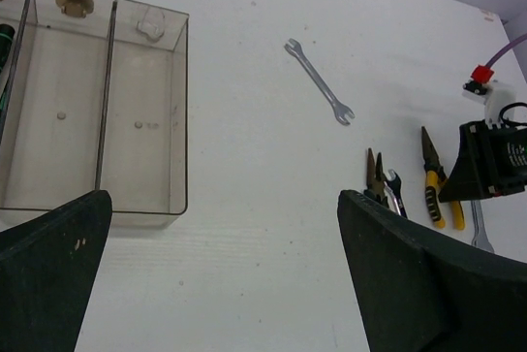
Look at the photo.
Am I to the right of the silver wrench at pixel (294, 48), meaning I should slide left? Yes or no? No.
Am I to the right of the green-and-black screwdriver at pixel (4, 36), meaning I should slide left? Yes or no? Yes.
How far forward must the end effector still travel before its fingertips draw level with the green-and-black screwdriver at pixel (4, 36) in centimeters? Approx. 25.1 cm.
Does the TCP fall short of the silver wrench at pixel (294, 48) after 20 cm along its heading? Yes or no? Yes.
